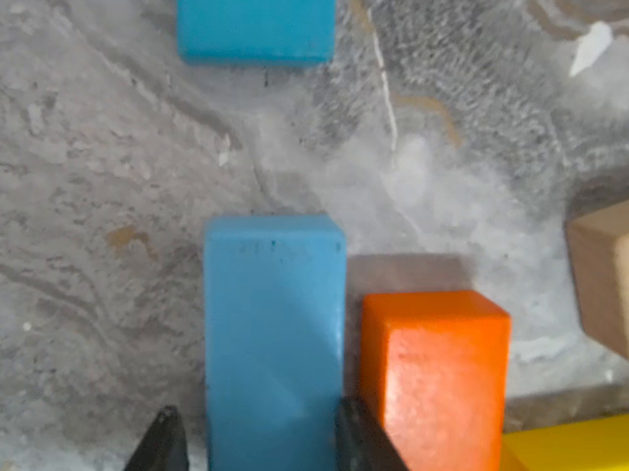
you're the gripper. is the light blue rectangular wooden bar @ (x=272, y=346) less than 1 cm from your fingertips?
no

